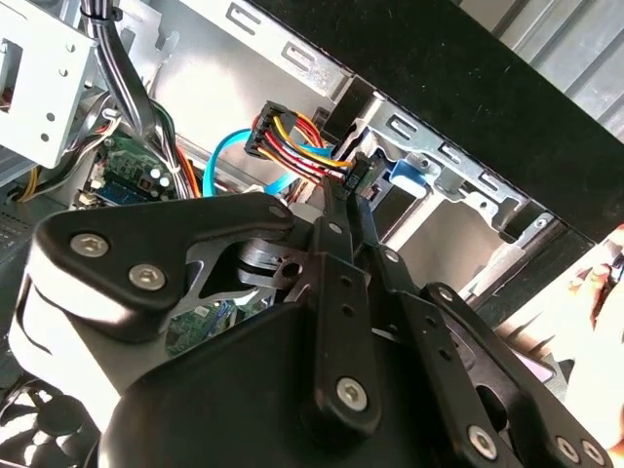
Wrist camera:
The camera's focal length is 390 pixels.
Q1. Locate a power connector with one point.
A1. (261, 131)

